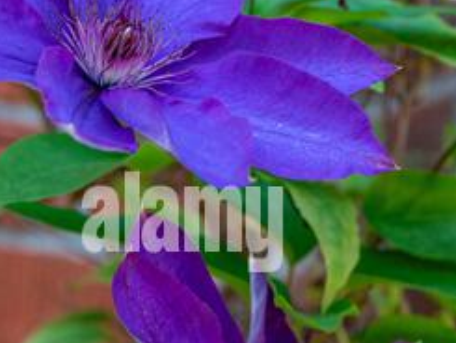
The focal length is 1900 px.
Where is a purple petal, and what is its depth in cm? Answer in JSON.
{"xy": [293, 118], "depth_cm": 53.3}
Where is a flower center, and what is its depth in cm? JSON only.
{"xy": [112, 45], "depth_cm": 56.2}
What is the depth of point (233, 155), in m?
0.515
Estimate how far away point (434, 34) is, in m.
0.656
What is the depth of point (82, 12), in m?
0.569
